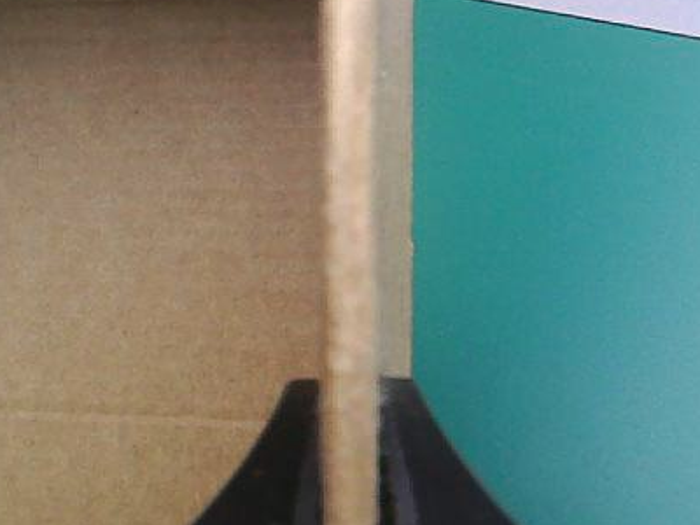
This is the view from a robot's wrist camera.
When point [86, 203] and point [489, 501] are compared by distance to the camera, the closer is point [489, 501].
From point [594, 237] to point [83, 296] it is 0.324 meters.
Seen from the camera, of point [594, 237] and point [399, 436] the further one is point [594, 237].
